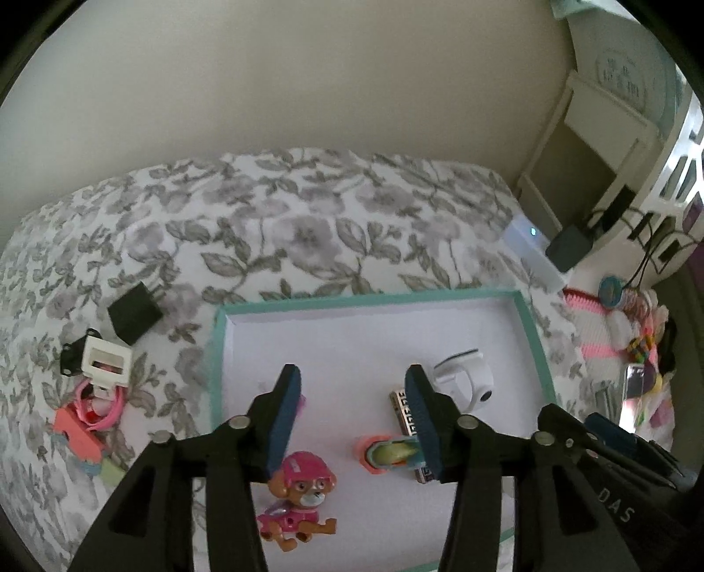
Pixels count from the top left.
Q: In this image, is the spot at pixel (380,437) over 3 in away from the camera?
A: Yes
Q: Okay, how far behind the spot at pixel (213,376) does the spot at pixel (319,192) sit? Tell me briefly.
A: 5.8 in.
Q: Find the distance between the spot at pixel (429,94) and the camera. Tell me briefly.
A: Approximately 13.1 in.
Q: What's the straight distance from the spot at pixel (380,437) over to the spot at pixel (429,94)? Answer in a sentence.
A: It's about 18.7 in.
